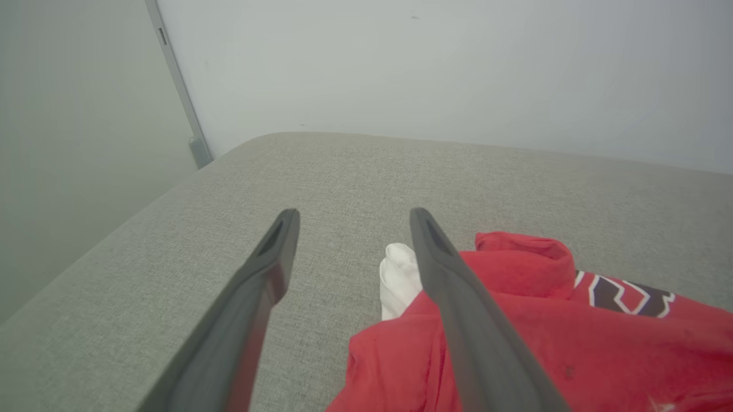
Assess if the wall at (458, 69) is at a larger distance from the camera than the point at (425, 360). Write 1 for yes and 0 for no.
1
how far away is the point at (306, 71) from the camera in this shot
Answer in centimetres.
64.3 cm from the camera.
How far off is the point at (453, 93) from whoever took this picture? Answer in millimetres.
The camera is 581 mm from the point at (453, 93).
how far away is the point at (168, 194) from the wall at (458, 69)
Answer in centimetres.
About 54.5 cm, straight-line.
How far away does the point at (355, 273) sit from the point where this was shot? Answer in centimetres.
Looks like 22.7 cm.
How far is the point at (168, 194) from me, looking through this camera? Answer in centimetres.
I'd estimate 36.2 cm.
